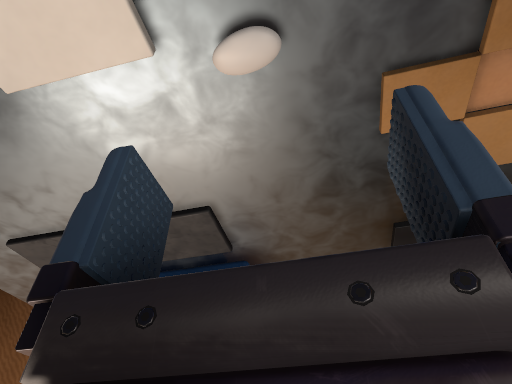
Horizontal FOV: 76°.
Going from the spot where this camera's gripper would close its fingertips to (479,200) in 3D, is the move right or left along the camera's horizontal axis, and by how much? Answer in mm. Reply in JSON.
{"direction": "right", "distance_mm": 46}

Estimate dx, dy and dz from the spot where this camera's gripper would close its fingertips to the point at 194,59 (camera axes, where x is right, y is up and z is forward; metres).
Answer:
(-0.084, 0.159, 0.298)

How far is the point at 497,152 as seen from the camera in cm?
53.9

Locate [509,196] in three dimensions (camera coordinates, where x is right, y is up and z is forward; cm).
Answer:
(5.5, -0.1, 7.1)

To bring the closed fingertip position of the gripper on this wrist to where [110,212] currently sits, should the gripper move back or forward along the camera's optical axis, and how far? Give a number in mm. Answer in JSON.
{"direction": "back", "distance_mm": 26}

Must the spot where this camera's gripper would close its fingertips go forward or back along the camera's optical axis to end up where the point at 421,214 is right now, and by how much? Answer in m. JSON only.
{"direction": "back", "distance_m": 0.031}

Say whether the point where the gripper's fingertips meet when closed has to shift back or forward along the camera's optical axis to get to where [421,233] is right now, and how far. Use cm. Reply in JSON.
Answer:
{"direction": "back", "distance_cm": 2.6}

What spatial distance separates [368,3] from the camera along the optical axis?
1.250ft

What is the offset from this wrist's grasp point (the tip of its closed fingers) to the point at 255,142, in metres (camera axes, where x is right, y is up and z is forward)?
(-0.004, 0.067, 0.405)

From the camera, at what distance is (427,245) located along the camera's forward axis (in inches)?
2.49

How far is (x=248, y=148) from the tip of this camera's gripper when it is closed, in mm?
419

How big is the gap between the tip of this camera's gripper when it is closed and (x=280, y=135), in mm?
403

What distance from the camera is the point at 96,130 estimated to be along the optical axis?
0.51m

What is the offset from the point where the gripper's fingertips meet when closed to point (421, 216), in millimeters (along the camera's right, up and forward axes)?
(48, -22, -29)

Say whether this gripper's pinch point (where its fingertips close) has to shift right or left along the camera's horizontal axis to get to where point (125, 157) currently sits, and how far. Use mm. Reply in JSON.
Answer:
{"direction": "left", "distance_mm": 51}

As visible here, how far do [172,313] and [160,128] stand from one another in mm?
481

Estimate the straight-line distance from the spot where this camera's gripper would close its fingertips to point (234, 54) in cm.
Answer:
30.6

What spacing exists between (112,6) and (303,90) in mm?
256

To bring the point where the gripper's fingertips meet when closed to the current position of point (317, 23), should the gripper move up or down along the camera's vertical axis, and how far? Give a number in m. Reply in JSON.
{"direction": "up", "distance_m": 0.190}

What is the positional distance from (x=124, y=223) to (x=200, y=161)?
1.515ft
